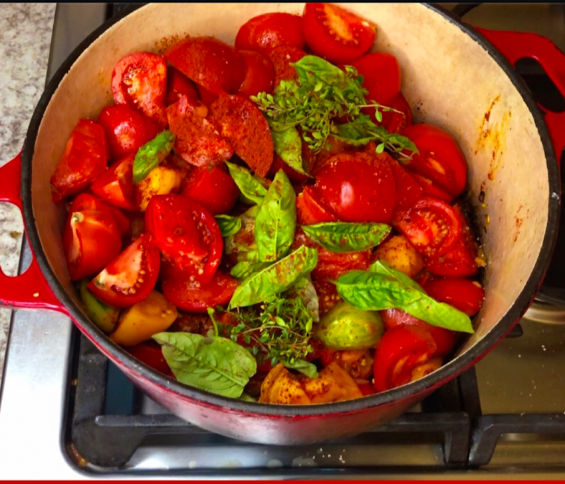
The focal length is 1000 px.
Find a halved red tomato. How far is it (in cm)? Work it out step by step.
Location: (185, 236)
Opposite edges: (156, 195), (213, 275)
Size in the image = sqrt((213 - 156)**2 + (275 - 195)**2) = 98 px
Real size ~ 5.0 cm
Depth = focal length * real size / size in the image = 1000 * 5.0 / 98 = 51.0 cm
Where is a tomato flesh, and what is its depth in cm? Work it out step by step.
Location: (80, 160)
Opposite edges: (57, 202), (98, 124)
Size in the image = sqrt((98 - 57)**2 + (202 - 124)**2) = 88 px
Real size ~ 4.7 cm
Depth = focal length * real size / size in the image = 1000 * 4.7 / 88 = 53.4 cm
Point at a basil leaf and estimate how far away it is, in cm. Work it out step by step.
Location: (399, 299)
Opposite edges: (338, 279), (472, 324)
Size in the image = sqrt((472 - 338)**2 + (324 - 279)**2) = 141 px
Real size ~ 7.0 cm
Depth = focal length * real size / size in the image = 1000 * 7.0 / 141 = 49.6 cm
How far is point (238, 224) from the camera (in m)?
0.525
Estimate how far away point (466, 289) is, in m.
0.535
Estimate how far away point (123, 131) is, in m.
0.547
